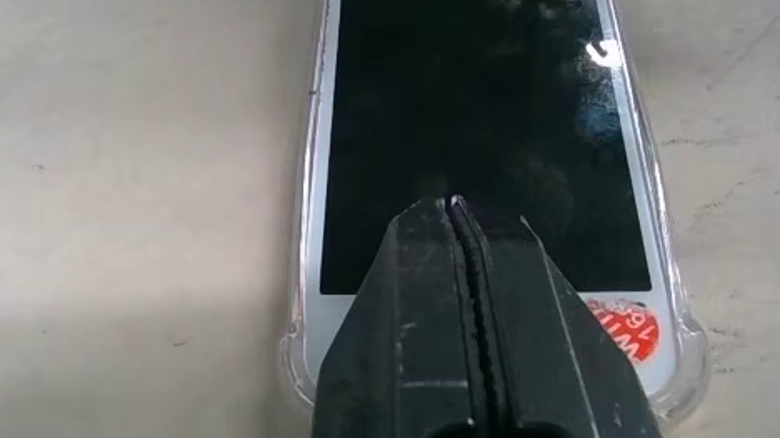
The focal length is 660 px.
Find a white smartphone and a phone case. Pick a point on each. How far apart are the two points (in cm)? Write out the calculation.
White smartphone: pixel (474, 79), depth: about 12.3 cm
Phone case: pixel (625, 320), depth: about 10.0 cm
Difference in the image plane: about 4.5 cm
Depth difference = 12.3 - 10.0 = 2.3 cm
Straight-line distance = sqrt(difference in the image plane^2 + depth difference^2) = sqrt(4.5^2 + 2.3^2) = 5.1 cm
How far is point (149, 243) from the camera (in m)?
0.12
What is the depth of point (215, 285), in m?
0.11
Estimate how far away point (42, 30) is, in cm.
15.3
